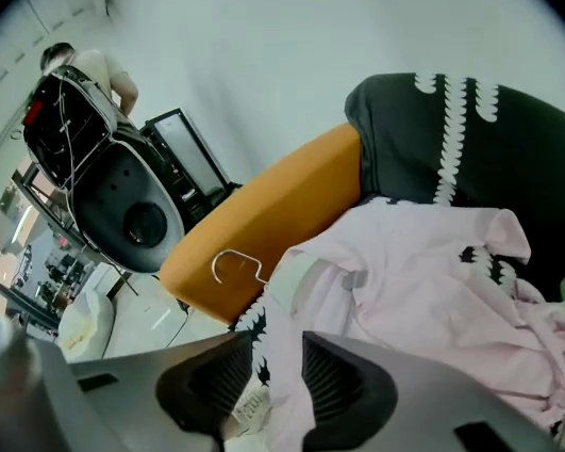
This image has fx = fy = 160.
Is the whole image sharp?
No, the image is somewhat soft, and the gripper in the foreground is blurry.
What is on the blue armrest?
The armrest is orange; a hanger hook is against it.
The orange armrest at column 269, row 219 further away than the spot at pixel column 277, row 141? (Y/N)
N
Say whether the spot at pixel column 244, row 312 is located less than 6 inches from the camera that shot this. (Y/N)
N
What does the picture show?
A robot gripper faces a pale pink garment on a dark sofa with an orange armrest, with a person and equipment in the tilted background.
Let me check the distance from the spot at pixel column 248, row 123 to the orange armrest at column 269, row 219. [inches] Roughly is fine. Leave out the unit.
31
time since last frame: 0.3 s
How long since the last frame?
It has been 0.3 s since the last frame.
